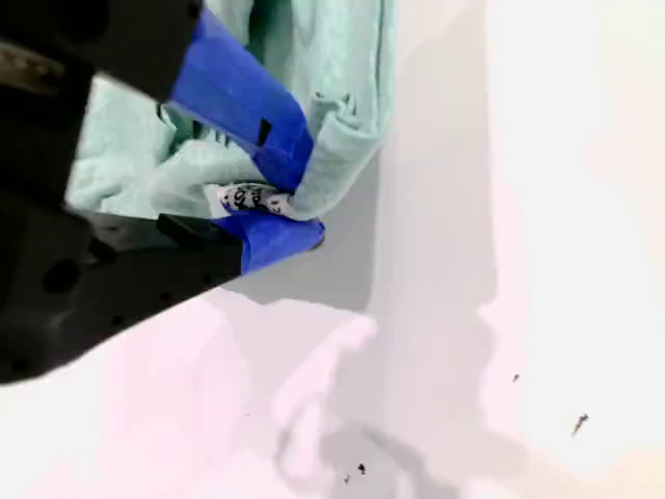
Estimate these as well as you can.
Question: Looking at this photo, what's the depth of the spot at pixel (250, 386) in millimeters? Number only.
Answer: 193

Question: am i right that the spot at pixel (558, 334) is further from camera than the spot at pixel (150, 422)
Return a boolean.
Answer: false

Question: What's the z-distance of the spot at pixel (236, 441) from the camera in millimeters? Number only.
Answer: 194

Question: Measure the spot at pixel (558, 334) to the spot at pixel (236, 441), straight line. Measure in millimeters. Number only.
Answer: 149

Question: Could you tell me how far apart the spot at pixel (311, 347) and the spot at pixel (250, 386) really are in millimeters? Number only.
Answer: 38

